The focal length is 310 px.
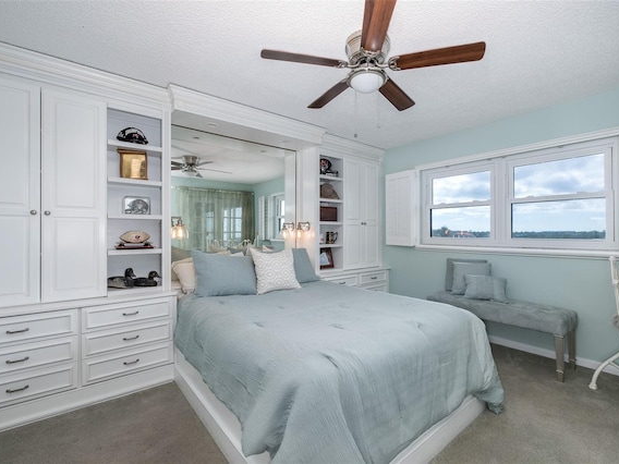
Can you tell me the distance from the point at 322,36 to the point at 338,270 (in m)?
2.64

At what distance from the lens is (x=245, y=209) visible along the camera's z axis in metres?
3.57

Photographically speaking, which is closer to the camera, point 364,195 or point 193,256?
point 193,256

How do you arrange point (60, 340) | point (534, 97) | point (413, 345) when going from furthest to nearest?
point (534, 97) → point (60, 340) → point (413, 345)

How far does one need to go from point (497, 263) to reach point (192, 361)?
3.15 m

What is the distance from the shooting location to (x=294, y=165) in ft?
12.7

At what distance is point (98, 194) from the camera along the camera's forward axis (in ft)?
7.87

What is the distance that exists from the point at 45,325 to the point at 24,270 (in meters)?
0.40

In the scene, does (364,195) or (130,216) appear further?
(364,195)

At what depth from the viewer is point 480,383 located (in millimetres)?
1907

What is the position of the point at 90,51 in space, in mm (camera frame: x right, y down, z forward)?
(-1460, -1209, 2126)

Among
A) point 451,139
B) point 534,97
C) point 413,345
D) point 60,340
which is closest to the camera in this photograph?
point 413,345

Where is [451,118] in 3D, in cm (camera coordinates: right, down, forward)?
(151, -121, 323)

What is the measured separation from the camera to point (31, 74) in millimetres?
2167

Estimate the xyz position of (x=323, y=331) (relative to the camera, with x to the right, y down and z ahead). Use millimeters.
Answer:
(76, 540, 1675)

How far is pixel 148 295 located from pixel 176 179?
117 cm

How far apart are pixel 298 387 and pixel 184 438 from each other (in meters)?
1.12

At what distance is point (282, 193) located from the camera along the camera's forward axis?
12.9ft

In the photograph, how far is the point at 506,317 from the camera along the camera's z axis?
9.17ft

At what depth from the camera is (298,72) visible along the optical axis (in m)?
2.33

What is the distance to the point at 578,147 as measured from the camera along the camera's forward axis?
282 centimetres

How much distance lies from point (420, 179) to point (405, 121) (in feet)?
3.28

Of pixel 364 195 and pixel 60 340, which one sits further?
pixel 364 195
